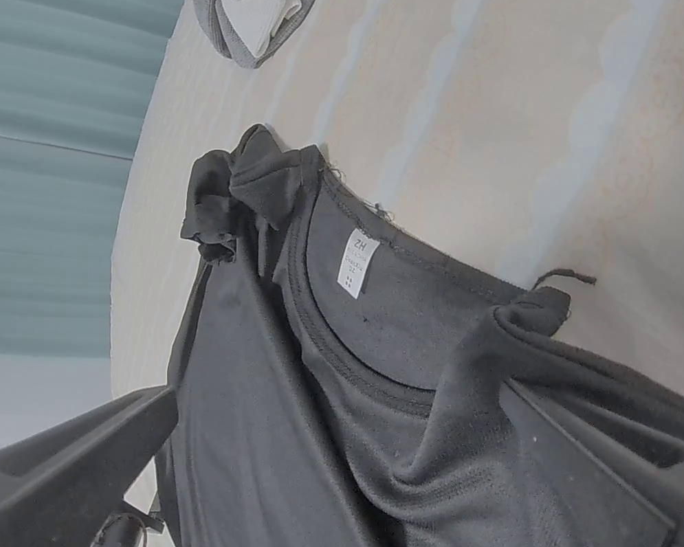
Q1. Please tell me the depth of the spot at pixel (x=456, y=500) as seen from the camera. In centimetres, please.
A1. 13.1 cm or so.

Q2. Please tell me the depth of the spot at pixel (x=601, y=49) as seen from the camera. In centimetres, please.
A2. 9.0 cm or so.

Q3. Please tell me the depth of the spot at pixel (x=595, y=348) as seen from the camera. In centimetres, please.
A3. 9.9 cm or so.

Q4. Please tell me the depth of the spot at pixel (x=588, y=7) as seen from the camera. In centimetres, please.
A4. 9.0 cm or so.

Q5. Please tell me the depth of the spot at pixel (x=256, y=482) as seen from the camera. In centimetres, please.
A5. 25.1 cm or so.

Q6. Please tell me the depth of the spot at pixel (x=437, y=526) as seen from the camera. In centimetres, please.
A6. 13.7 cm or so.

